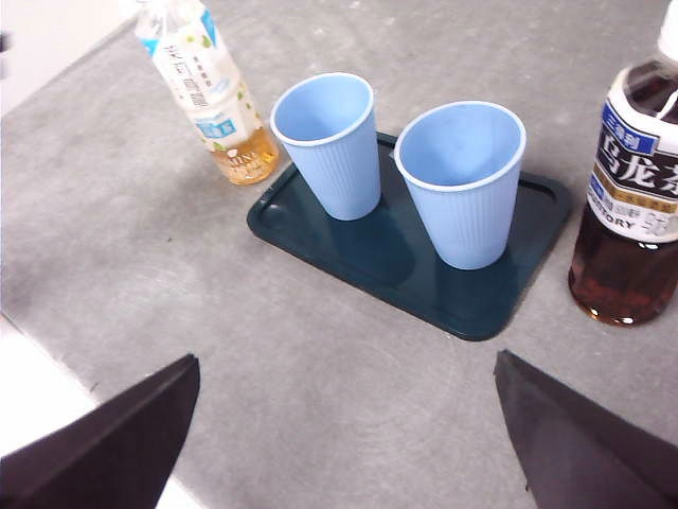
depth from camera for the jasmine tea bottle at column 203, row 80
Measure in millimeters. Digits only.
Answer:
416
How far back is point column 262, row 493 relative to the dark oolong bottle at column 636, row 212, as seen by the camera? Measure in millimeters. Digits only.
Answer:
80
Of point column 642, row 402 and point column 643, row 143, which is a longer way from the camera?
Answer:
point column 642, row 402
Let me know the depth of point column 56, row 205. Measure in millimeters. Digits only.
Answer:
568
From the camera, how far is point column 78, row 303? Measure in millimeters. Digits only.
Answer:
466
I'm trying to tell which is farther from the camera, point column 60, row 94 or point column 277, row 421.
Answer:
point column 60, row 94
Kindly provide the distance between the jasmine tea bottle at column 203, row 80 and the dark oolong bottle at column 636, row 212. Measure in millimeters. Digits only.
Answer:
346
